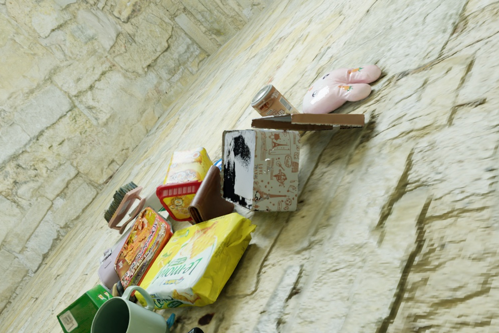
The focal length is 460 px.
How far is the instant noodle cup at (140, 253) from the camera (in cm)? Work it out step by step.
Edge pixels: (162, 216), (120, 283)
Physical size ~ 16.9 cm
Size in pixels = sqrt((162 - 120)**2 + (283 - 216)**2) = 79 px
Distance = focal length * physical size / size in pixels = 460 * 16.9 / 79 = 98.4 cm
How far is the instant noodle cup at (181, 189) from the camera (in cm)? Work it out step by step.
Edge pixels: (200, 147), (175, 220)
Physical size ~ 16.1 cm
Size in pixels = sqrt((200 - 175)**2 + (220 - 147)**2) = 77 px
Distance = focal length * physical size / size in pixels = 460 * 16.1 / 77 = 96.2 cm
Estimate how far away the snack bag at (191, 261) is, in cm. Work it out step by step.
Edge pixels: (229, 213), (172, 308)
Physical size ~ 19.0 cm
Size in pixels = sqrt((229 - 172)**2 + (308 - 213)**2) = 111 px
Distance = focal length * physical size / size in pixels = 460 * 19.0 / 111 = 78.7 cm
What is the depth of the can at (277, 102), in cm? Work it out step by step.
Edge pixels: (267, 84), (295, 113)
Physical size ~ 8.2 cm
Size in pixels = sqrt((295 - 267)**2 + (113 - 84)**2) = 40 px
Distance = focal length * physical size / size in pixels = 460 * 8.2 / 40 = 94.3 cm
